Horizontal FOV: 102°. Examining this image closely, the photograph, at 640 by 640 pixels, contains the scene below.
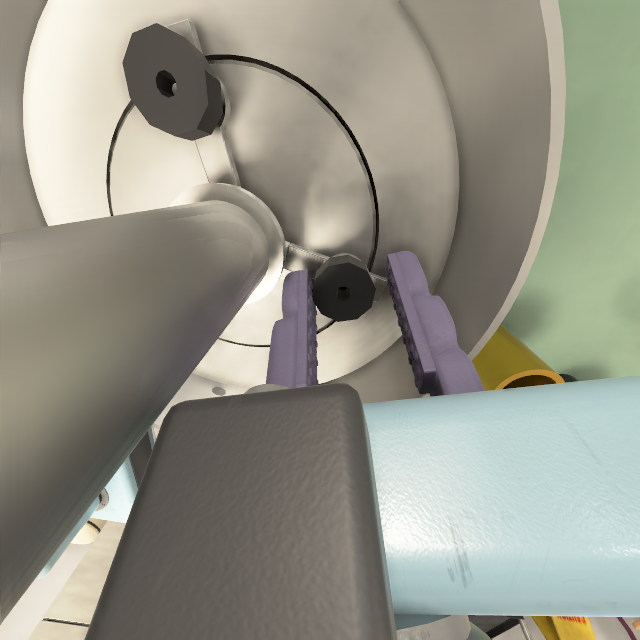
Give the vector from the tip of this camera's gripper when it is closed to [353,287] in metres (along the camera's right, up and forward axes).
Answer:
(0.017, -0.004, -0.011)

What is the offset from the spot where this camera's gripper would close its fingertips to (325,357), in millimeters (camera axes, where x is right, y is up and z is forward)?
(6, -40, 39)

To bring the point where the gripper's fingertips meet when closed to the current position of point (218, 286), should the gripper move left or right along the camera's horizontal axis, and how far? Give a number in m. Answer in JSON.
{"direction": "left", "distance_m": 0.020}

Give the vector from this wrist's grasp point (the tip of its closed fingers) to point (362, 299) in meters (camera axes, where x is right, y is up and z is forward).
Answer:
(0.021, -0.009, -0.009)

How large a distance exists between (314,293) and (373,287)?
25 millimetres

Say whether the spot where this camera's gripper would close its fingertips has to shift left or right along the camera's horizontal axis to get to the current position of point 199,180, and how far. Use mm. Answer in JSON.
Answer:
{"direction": "left", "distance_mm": 51}

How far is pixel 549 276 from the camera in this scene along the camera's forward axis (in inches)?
8.16

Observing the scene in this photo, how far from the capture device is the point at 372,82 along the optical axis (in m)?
0.096

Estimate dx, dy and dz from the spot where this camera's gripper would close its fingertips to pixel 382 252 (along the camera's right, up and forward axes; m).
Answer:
(0.033, 0.015, 0.007)

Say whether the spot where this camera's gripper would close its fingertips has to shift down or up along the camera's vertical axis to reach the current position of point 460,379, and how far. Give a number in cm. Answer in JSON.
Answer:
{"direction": "down", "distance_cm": 3.3}

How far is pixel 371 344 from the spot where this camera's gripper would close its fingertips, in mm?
56

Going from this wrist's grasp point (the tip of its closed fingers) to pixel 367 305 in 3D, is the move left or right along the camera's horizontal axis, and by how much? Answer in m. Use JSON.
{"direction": "right", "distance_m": 0.023}

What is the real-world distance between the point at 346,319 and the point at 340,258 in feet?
0.086

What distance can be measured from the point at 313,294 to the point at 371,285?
0.080 ft

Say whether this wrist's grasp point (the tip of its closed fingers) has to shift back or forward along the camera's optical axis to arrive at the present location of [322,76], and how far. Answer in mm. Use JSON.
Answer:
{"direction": "back", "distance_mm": 22}

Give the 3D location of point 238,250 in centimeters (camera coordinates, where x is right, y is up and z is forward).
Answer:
(-2.3, 2.0, 7.3)

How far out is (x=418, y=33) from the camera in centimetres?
8.9

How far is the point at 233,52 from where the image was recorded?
0.094 m

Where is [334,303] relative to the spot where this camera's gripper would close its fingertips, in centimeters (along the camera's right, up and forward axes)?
(0.9, -1.0, -0.7)

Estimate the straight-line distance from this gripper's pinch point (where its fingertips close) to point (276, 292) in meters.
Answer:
0.029
